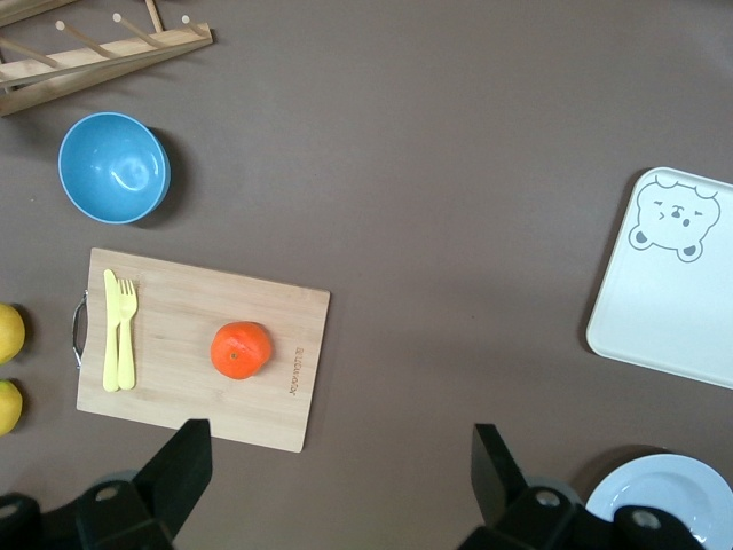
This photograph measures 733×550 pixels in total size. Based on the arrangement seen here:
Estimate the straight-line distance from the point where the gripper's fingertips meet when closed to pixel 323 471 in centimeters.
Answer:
53.5

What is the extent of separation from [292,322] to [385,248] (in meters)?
0.163

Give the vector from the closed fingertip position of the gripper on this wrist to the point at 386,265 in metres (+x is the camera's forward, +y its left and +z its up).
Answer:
(0.446, -0.033, 0.082)

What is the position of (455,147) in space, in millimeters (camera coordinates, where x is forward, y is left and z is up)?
(589, -113, 176)

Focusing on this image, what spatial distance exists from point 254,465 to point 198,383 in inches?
5.84

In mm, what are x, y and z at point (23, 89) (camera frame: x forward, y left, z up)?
(562, 442, 242)

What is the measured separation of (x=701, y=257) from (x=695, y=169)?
0.392 feet

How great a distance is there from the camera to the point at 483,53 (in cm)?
57.2

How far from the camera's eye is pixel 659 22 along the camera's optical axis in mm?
566

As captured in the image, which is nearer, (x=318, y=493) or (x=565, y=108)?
(x=565, y=108)

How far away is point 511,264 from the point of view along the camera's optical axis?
609mm

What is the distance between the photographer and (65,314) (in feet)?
2.039

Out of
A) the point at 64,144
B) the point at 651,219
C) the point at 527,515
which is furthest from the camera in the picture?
the point at 651,219

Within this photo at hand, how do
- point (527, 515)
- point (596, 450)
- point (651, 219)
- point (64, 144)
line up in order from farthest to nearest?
point (596, 450) > point (651, 219) > point (64, 144) > point (527, 515)

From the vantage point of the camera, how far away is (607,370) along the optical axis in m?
0.628

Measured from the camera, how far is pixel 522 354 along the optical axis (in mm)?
625

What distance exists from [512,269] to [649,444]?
33.1cm

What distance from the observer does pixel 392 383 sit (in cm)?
63.2

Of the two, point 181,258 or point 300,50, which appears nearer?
point 300,50

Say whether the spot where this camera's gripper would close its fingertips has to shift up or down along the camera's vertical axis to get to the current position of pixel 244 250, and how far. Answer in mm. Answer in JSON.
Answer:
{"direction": "up", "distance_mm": 103}

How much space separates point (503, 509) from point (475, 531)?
29mm

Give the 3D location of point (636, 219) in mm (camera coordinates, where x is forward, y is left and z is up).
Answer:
(598, -361, 82)

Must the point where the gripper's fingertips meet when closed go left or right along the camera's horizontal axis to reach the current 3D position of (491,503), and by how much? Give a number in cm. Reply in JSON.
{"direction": "right", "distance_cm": 4.5}

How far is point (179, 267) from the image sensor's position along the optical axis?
601 millimetres

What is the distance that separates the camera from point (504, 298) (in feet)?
2.019

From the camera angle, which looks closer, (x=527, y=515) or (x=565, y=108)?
(x=527, y=515)

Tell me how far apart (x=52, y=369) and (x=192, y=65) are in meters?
0.470
